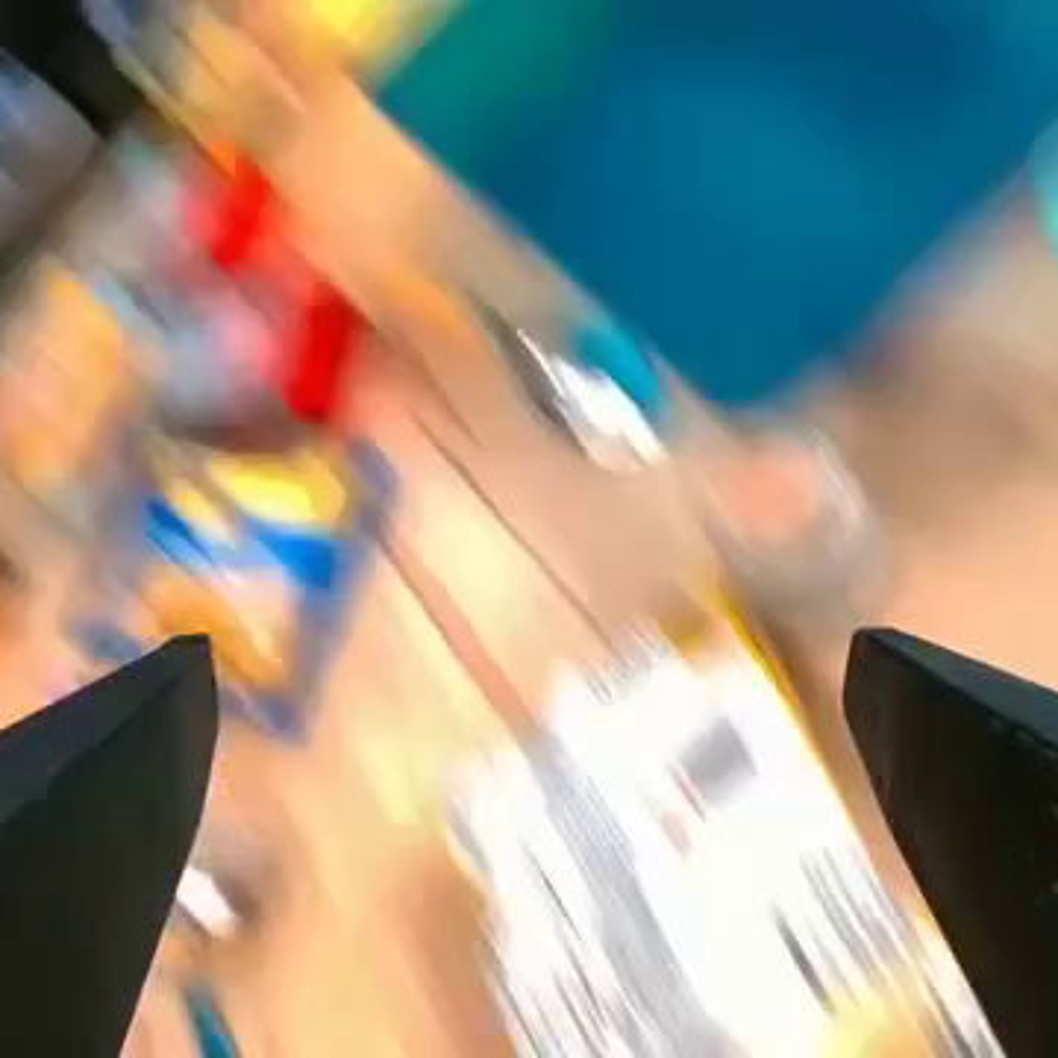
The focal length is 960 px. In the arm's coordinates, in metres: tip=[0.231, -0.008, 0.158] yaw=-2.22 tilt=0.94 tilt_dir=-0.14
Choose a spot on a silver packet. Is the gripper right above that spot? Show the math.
Silver packet: at (706, 794)
Spot straight below the gripper: (849, 813)
Gap right in the picture ~ -0.030 m
Gap up in the picture ~ 0.006 m
Picture right, in the arm's axes = (cos(yaw), sin(yaw)) = (cos(-2.22), sin(-2.22)) = (-0.605, -0.797)
Picture up, in the arm's axes = (-sin(yaw), cos(yaw)) = (0.797, -0.605)
Move = gap right * picture right + gap up * picture up = -0.030 * (-0.605, -0.797) + 0.006 * (0.797, -0.605) = (0.023, 0.020) m
Target = tip + move = (0.231, -0.008) + (0.023, 0.020) = (0.254, 0.012) m
Distance to move = sqrt(0.023**2 + 0.020**2) = 0.030 m
Lined up (within 0.02 m)? 0.030 >= 0.02, so no
